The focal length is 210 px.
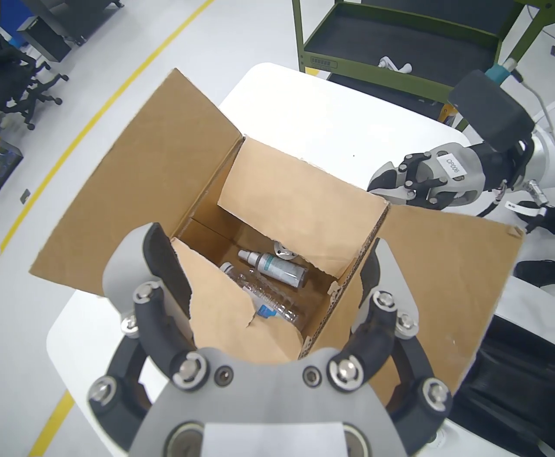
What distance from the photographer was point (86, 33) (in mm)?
2133

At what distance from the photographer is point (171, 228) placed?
30.0 cm

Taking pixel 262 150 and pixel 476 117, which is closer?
pixel 476 117

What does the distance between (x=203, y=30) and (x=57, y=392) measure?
9.429ft

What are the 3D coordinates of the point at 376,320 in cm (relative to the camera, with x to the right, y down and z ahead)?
(3.9, 3.3, 7.4)

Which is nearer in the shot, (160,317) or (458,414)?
(160,317)

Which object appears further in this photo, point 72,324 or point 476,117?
point 72,324

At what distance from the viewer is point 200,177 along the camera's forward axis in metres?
0.300

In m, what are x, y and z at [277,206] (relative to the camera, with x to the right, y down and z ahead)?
(0.012, -0.034, 0.299)

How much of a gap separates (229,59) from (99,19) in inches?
87.23

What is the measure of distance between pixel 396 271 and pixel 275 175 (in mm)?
230

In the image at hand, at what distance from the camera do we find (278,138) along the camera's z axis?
1.628 ft

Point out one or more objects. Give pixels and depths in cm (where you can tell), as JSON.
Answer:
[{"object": "dark spray bottle", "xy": [280, 269], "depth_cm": 38.0}, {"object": "clear plastic bottle", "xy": [268, 299]}]

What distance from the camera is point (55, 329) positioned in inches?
19.15

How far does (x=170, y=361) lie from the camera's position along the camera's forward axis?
62 mm

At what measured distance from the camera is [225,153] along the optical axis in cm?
30.9

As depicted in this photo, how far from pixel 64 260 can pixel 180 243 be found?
13.4cm

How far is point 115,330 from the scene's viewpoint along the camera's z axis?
45.4cm
